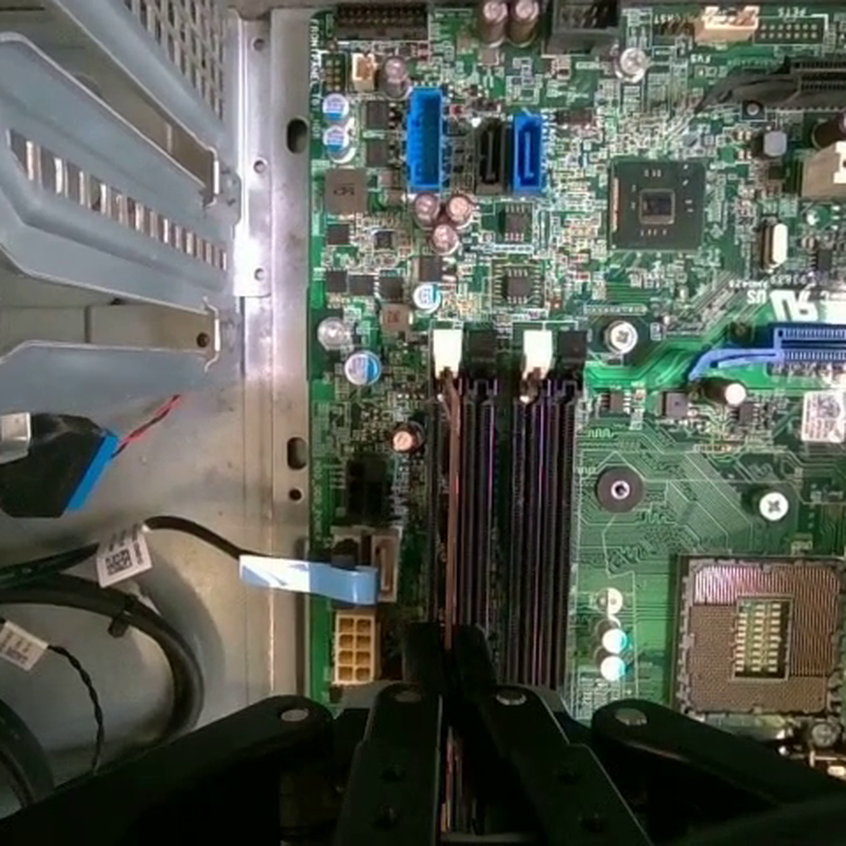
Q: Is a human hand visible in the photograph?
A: No, none is visible.
Q: Estimate the camera's range to the square metal CPU socket @ column 756, row 635.
A: 7.2 inches
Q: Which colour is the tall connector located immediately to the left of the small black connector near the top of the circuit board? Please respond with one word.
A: Blue
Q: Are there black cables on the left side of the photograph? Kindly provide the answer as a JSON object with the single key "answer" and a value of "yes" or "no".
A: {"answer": "yes"}
